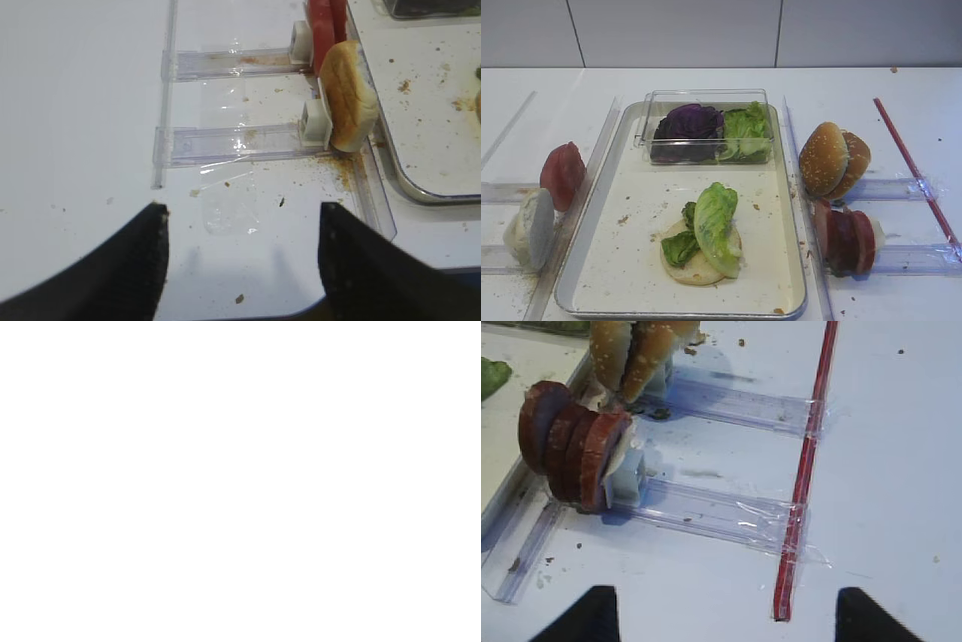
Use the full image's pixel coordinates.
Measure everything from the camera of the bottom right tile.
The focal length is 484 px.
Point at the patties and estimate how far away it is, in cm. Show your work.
Pixel: (571, 456)
Edges: (518, 429), (609, 460)
Size in pixels = sqrt((609 - 518)**2 + (460 - 429)**2) = 96 px
True size ~ 5.5 cm
Distance from the camera = focal length * true size / size in pixels = 484 * 5.5 / 96 = 27.7 cm
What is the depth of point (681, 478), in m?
0.36
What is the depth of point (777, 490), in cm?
35.7
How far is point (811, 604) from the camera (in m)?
0.31
